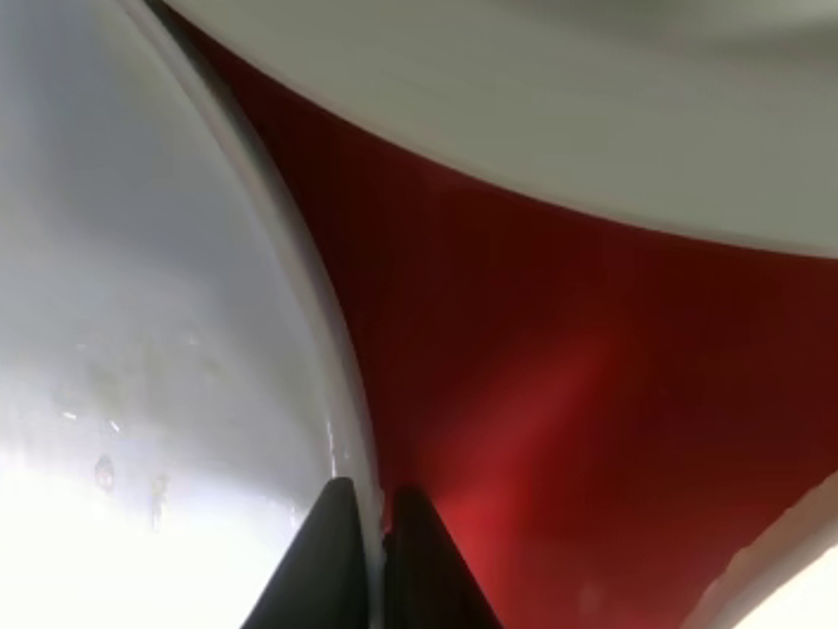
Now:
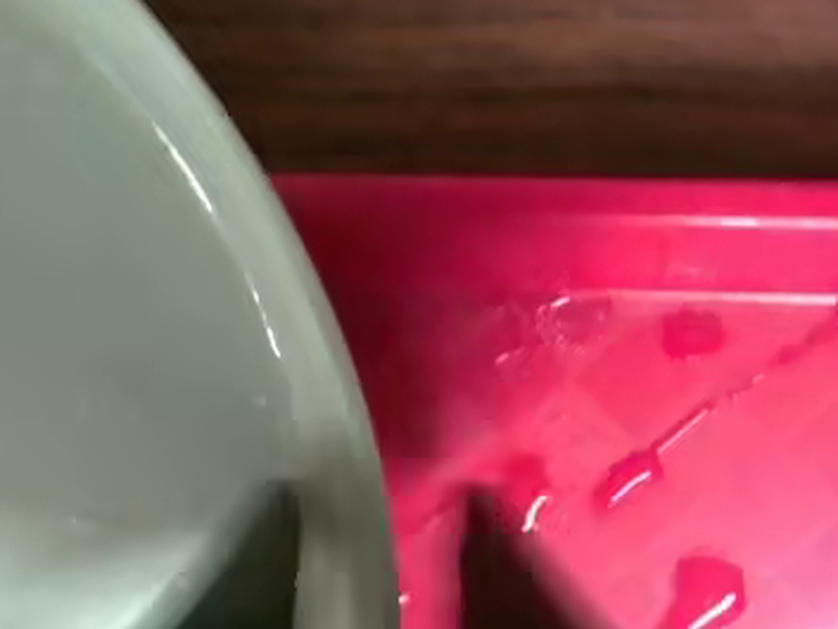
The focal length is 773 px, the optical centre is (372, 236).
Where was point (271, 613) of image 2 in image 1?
on the gripper
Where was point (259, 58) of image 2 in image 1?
out of view
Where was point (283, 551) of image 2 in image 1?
on the gripper
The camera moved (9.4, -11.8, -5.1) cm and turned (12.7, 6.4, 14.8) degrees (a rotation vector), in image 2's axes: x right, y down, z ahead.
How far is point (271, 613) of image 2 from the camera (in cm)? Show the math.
In image 1: it moves with the camera, so can't triangulate
Estimated depth ≈ 7.5 cm
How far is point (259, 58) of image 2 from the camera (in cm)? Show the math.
In image 1: out of view, so can't triangulate
Estimated depth ≈ 11.2 cm
